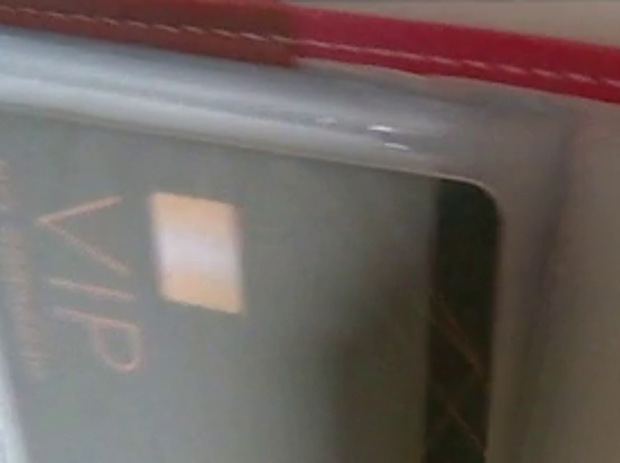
The camera is separated from pixel (336, 363) by 8.0 centimetres.
The camera is separated from pixel (292, 233) by 7.8 centimetres.
The camera is separated from pixel (251, 92) by 7.7 centimetres.
